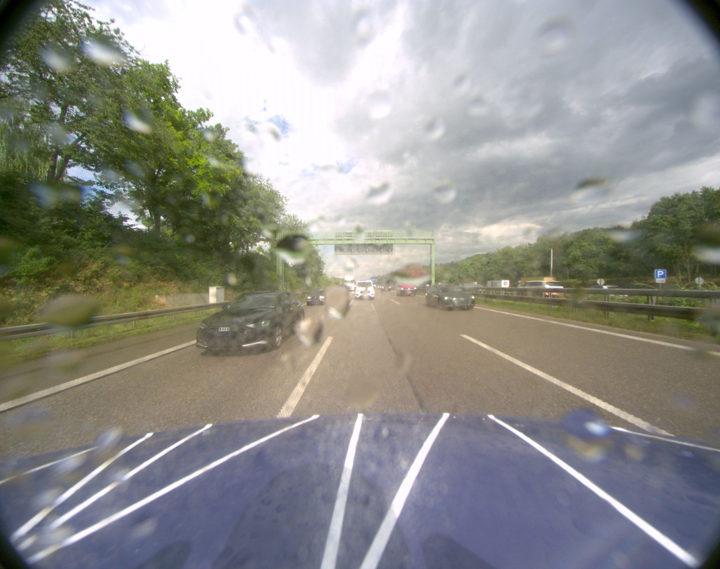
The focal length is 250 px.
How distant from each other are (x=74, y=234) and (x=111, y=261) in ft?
6.71

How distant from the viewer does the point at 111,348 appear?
7660 millimetres

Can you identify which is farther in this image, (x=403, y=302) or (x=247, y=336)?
(x=403, y=302)

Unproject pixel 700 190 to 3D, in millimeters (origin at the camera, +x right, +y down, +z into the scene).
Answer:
(56953, -16181, 42394)

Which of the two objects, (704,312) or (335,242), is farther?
(335,242)

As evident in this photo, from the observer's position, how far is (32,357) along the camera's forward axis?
6220 millimetres

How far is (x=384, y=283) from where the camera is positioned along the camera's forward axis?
189 ft

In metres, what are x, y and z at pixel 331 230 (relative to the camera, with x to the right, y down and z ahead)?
(-3.98, -7.51, 33.58)

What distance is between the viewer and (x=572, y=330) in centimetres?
806

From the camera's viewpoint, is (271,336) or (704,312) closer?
(271,336)

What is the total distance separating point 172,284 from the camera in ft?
55.2

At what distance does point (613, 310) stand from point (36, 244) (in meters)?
23.1

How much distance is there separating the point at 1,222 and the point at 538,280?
81070 mm

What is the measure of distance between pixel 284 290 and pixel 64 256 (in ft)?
68.2

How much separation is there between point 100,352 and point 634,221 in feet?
270

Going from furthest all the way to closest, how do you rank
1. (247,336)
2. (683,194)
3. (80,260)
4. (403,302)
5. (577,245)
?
(577,245) > (683,194) > (403,302) > (80,260) > (247,336)

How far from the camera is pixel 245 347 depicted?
5398 millimetres

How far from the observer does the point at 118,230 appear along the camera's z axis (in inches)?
653

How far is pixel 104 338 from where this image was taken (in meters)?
8.35

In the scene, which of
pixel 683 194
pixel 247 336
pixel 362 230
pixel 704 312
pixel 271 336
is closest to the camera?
pixel 247 336

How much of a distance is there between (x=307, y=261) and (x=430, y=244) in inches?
1452

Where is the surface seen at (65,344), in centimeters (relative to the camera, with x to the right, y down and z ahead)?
(-865, 165, 739)

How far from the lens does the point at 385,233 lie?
34.4 m
